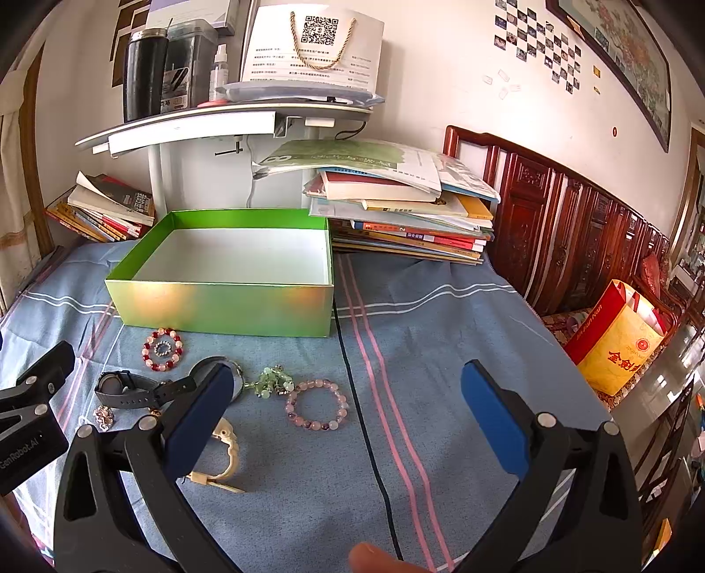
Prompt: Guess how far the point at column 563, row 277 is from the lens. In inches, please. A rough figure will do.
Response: Its depth is about 34 inches.

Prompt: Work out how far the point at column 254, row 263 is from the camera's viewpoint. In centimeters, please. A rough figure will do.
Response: 39 centimeters from the camera.

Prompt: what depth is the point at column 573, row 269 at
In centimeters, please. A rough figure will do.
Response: It's 84 centimeters away.

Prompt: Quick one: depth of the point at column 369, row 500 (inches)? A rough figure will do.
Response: Looks like 6 inches.

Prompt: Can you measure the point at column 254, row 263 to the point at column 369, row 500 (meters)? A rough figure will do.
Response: I'd say 0.35 meters.

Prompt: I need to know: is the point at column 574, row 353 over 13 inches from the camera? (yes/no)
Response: Yes.

